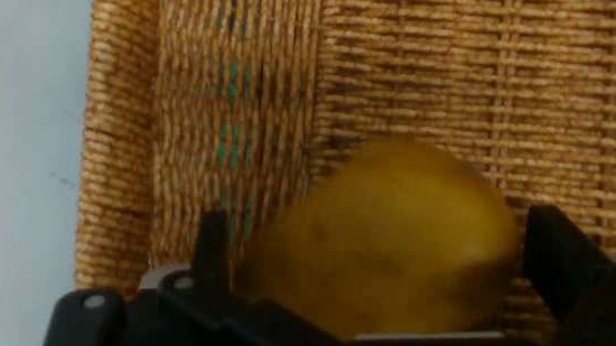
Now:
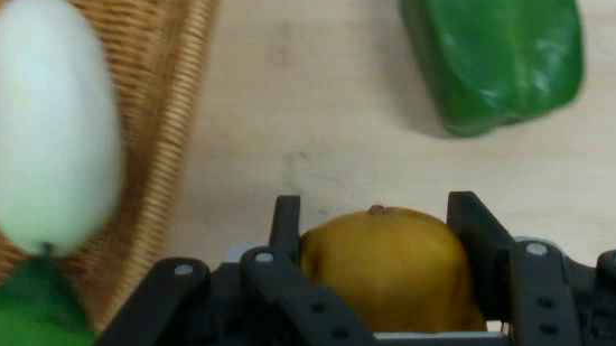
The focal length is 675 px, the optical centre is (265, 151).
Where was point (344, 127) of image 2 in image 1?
out of view
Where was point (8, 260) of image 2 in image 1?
out of view
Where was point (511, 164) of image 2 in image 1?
out of view
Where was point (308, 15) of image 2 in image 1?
out of view
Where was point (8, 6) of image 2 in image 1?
out of view
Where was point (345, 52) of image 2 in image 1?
out of view
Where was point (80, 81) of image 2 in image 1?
out of view
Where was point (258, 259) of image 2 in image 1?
on the gripper
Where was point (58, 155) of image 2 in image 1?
out of view
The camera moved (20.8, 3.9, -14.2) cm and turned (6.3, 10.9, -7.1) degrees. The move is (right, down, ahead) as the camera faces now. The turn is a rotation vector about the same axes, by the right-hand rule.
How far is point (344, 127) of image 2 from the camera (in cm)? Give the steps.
Match in image 1: out of view, so can't triangulate
Estimated depth ≈ 32.6 cm
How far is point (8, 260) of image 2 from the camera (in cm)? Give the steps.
Match in image 1: out of view, so can't triangulate
Estimated depth ≈ 33.8 cm
